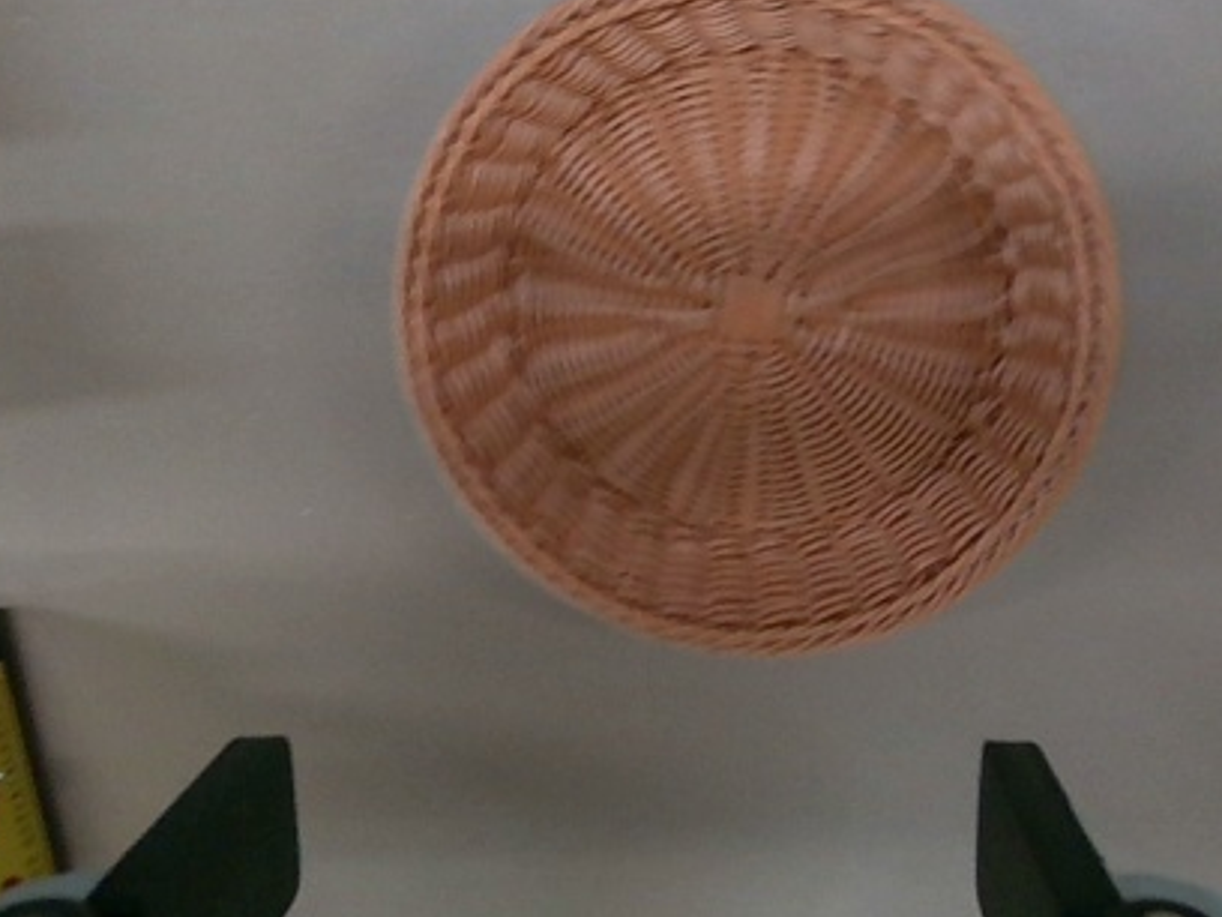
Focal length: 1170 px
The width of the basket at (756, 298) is 11.4 inches.
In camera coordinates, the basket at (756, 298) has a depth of 20.0 inches.
